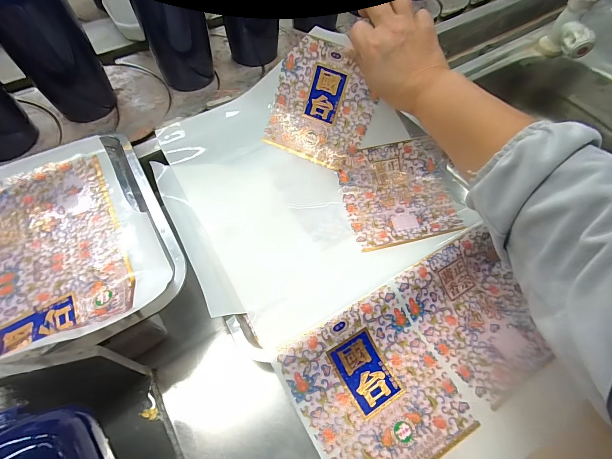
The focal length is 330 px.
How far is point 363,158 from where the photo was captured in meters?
0.434

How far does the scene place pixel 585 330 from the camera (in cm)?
19.8

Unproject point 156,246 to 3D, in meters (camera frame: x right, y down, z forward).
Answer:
(-0.145, 0.017, 0.318)

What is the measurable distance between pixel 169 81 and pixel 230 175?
7.71 inches

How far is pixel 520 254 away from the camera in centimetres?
26.6

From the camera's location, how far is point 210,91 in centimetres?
49.6

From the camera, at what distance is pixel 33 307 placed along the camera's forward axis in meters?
0.295

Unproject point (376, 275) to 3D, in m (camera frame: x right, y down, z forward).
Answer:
(0.075, 0.049, 0.347)

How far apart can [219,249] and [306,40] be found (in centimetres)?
27.4

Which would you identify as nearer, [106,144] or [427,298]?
[427,298]

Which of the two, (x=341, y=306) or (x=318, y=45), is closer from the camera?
(x=341, y=306)

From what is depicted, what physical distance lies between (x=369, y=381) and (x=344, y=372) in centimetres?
2.4

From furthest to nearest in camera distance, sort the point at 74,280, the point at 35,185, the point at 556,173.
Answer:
the point at 35,185, the point at 74,280, the point at 556,173

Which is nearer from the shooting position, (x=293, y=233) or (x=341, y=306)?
(x=341, y=306)

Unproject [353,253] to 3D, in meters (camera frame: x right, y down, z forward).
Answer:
(0.053, 0.027, 0.371)

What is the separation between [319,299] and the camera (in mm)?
334

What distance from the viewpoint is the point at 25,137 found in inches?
16.87

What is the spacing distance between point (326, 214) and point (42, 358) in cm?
29.0

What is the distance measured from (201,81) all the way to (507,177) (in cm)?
43.7

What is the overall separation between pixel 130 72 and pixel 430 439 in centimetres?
61.0

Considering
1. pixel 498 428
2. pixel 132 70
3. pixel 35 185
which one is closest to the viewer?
pixel 498 428

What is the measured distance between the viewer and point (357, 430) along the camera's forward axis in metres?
0.282

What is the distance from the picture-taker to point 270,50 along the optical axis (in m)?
0.503
